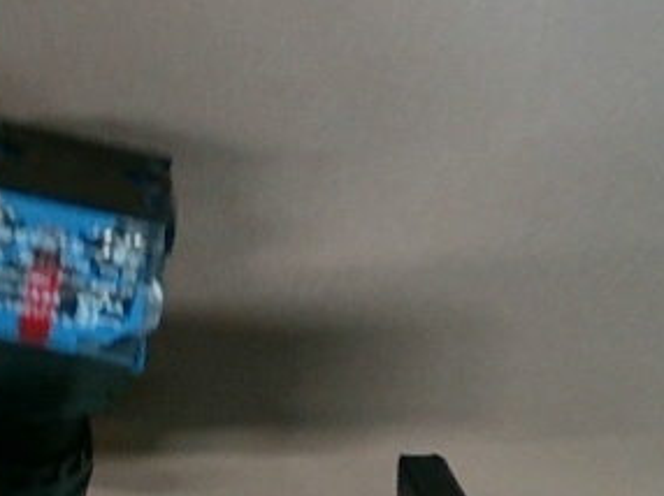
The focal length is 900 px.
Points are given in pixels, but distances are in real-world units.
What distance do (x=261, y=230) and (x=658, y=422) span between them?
3.52 inches

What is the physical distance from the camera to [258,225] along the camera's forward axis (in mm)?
162

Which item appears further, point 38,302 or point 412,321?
point 412,321

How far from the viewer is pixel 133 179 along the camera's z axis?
14.1 centimetres

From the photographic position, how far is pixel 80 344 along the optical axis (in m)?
0.135

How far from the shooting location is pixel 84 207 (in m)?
0.129

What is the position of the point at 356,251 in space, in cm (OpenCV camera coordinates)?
(0.4, 0.0, 16.6)

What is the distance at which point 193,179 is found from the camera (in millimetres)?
156

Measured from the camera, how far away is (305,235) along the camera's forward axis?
6.44 inches

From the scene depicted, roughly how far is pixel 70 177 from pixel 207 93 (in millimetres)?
28

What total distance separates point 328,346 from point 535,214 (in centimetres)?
4.5

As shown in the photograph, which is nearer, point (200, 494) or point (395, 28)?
point (395, 28)

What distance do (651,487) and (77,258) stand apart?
0.131 m

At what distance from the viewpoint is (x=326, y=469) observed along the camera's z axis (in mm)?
189

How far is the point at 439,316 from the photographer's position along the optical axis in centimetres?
17.5

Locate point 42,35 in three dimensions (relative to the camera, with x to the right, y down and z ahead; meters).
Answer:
(-0.047, -0.035, 0.141)

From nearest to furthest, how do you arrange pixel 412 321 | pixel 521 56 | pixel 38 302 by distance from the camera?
pixel 38 302 < pixel 521 56 < pixel 412 321

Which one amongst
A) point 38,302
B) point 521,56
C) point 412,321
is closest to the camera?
point 38,302

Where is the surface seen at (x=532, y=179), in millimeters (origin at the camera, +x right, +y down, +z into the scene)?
(34, -12, 163)

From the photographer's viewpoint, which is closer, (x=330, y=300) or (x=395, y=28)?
(x=395, y=28)

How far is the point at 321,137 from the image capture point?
0.155m

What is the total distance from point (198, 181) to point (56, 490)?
5.7 centimetres
